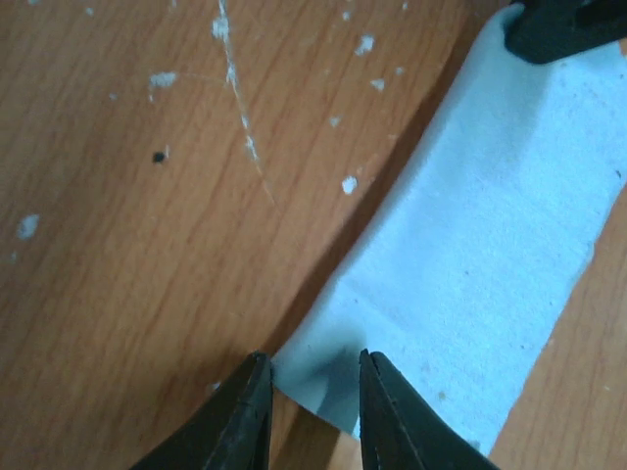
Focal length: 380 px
Lateral offset direction of the light blue cloth at (456, 283) relative to the TCP: left or right?
right

Estimate how much forward motion is left before the fingertips come level with the light blue cloth at (456, 283). Use cm. No need to be exact.
2 cm

As seen by the hand camera, should the hand move up or down to line up on the light blue cloth at (456, 283)?
up

